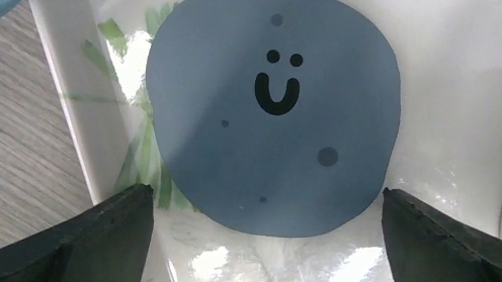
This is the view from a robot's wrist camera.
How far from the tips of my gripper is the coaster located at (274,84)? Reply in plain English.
Around 3.9 centimeters, I'd say.
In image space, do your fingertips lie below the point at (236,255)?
No.
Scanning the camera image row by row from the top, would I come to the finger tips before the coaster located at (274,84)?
No.
